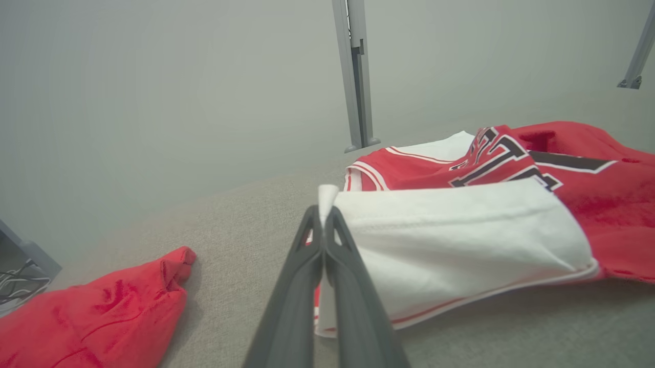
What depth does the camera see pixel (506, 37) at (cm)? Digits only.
66.3
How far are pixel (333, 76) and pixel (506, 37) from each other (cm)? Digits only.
49.8
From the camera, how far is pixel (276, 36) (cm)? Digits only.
55.0
